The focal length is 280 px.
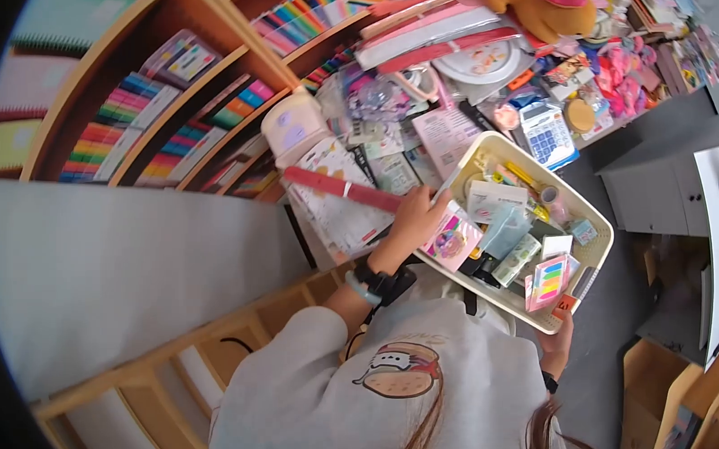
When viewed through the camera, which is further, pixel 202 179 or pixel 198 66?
pixel 202 179

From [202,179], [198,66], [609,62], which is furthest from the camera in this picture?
[202,179]

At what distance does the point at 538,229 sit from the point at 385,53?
443mm

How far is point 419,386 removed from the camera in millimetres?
202

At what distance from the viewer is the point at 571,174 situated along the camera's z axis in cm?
104.4

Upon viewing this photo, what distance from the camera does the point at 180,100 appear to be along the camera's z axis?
1.305ft

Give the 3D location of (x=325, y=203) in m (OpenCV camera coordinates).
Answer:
(-0.073, -0.043, 0.587)

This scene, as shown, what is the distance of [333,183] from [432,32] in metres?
0.364

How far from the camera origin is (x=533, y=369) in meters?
0.245

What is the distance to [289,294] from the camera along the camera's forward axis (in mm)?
746

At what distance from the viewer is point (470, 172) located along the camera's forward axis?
0.499 m

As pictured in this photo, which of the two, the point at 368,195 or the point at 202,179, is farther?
the point at 202,179

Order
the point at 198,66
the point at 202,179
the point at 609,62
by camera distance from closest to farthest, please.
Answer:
the point at 198,66
the point at 609,62
the point at 202,179

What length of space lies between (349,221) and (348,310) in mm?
235

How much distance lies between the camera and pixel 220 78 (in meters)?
0.411

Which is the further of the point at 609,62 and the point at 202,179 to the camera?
the point at 202,179

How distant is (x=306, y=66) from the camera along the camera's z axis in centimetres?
50.7

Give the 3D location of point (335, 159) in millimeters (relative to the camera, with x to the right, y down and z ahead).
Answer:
(-53, -137, 579)

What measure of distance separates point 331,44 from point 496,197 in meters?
0.433

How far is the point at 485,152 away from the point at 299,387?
1.625 ft

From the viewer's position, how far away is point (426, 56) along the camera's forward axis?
17.61 inches

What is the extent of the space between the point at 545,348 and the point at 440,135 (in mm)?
482

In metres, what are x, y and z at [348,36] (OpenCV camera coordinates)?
(-0.035, -0.375, 0.463)
